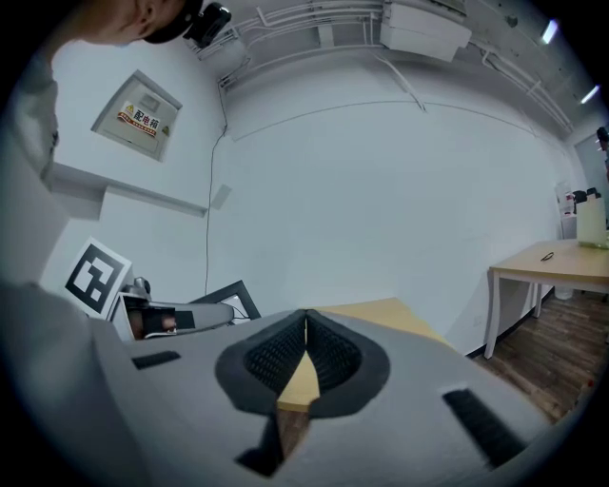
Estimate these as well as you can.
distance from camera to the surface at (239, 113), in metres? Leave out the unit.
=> 1.064
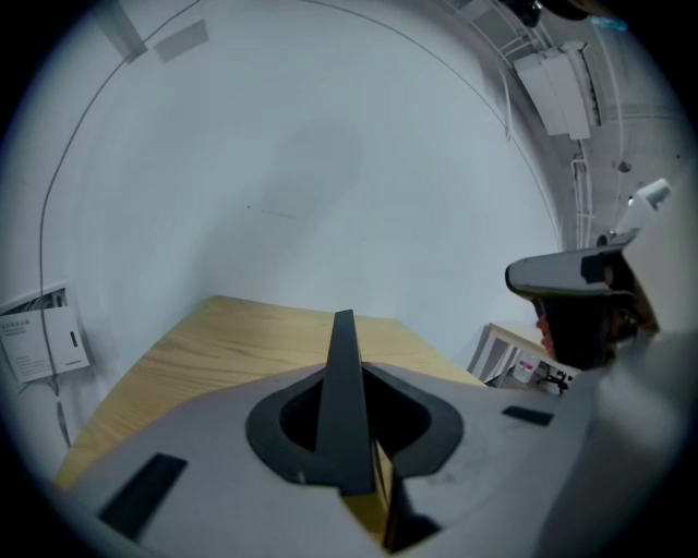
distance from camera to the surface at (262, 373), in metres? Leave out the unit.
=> 0.198
